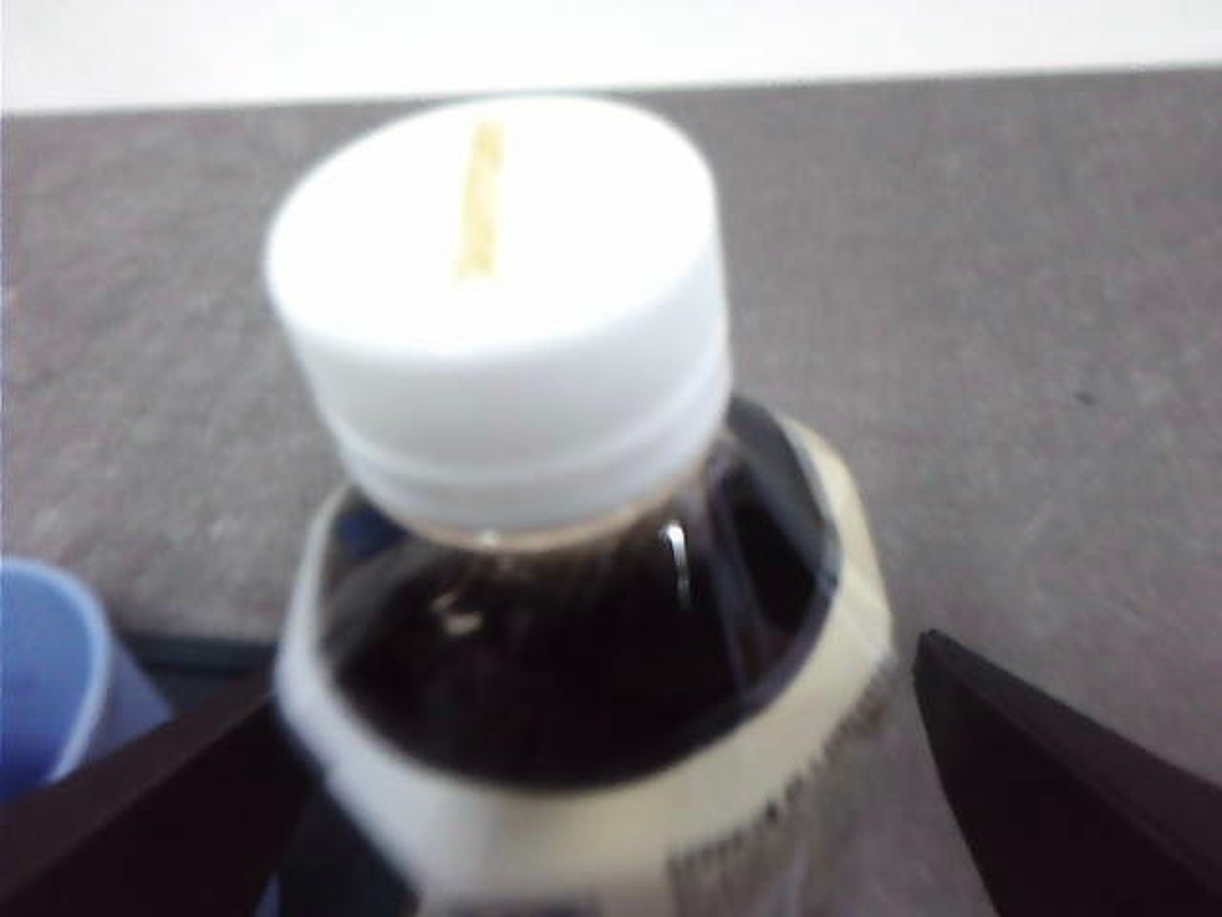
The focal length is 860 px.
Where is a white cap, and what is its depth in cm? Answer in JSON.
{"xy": [501, 304], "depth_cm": 5.5}
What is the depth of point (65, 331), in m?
0.421
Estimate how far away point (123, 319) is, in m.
0.423
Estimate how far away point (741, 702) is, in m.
0.071
